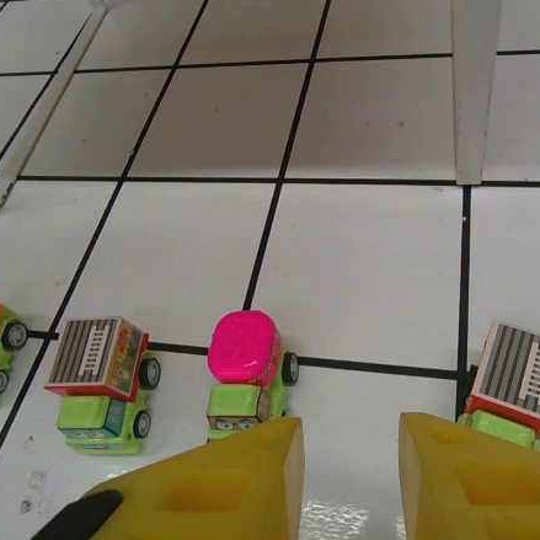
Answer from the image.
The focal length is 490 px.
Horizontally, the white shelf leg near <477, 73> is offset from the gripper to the right.
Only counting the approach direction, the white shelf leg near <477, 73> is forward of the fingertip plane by 12.9 centimetres.
